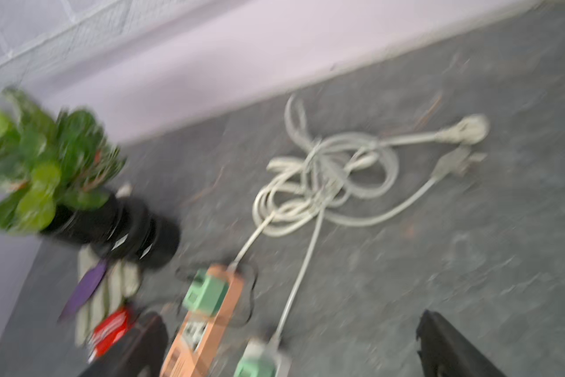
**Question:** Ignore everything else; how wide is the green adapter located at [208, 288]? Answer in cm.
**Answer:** 4.6

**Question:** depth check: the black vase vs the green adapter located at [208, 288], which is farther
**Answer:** black vase

